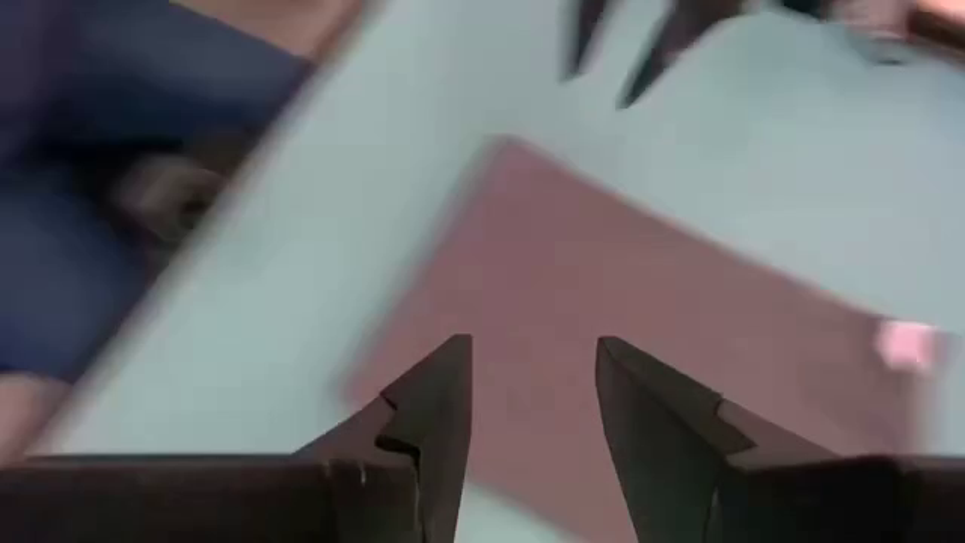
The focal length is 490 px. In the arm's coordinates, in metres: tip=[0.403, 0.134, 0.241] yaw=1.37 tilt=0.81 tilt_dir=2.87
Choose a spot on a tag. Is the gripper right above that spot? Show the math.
Tag: pixel (905, 346)
Going straight down, the gripper lands at: (477, 459)
Error right in the picture ≈ 0.347 m
Error up in the picture ≈ 0.087 m
Picture right, in the arm's axes = (cos(yaw), sin(yaw)) = (cos(1.37), sin(1.37)) = (0.199, 0.980)
Picture up, in the arm's axes = (-sin(yaw), cos(yaw)) = (-0.980, 0.199)
Move = error right · picture right + error up · picture up = 0.347 · (0.199, 0.980) + 0.087 · (-0.980, 0.199) = (-0.016, 0.357) m
Target = tip + move = (0.403, 0.134) + (-0.016, 0.357) = (0.387, 0.491) m
Distance to move = √((-0.016)² + 0.357²) = 0.357 m
Lined up (within 0.02 m)? 0.357 ≥ 0.02, so no
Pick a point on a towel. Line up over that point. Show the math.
Towel: pixel (649, 287)
Going straight down, the gripper lands at: (477, 459)
Error right in the picture ≈ 0.134 m
Error up in the picture ≈ 0.127 m
Picture right, in the arm's axes = (cos(yaw), sin(yaw)) = (cos(1.37), sin(1.37)) = (0.199, 0.980)
Picture up, in the arm's axes = (-sin(yaw), cos(yaw)) = (-0.980, 0.199)
Move = error right · picture right + error up · picture up = 0.134 · (0.199, 0.980) + 0.127 · (-0.980, 0.199) = (-0.098, 0.157) m
Target = tip + move = (0.403, 0.134) + (-0.098, 0.157) = (0.305, 0.291) m
Distance to move = √((-0.098)² + 0.157²) = 0.185 m
Lined up before moving (within 0.02 m)? 0.185 ≥ 0.02, so no
